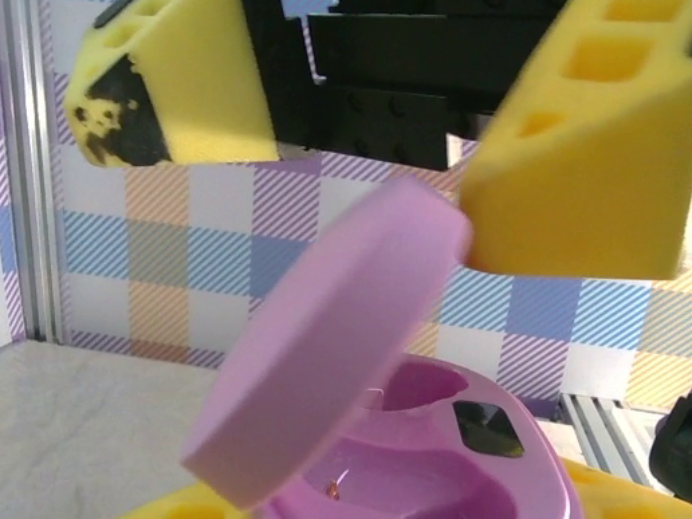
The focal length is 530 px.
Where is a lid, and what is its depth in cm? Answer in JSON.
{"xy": [327, 335], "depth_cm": 5.4}
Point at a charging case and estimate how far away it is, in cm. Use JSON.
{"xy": [396, 479], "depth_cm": 6.6}
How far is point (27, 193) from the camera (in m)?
0.681
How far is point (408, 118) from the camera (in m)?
0.156
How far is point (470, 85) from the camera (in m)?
0.143
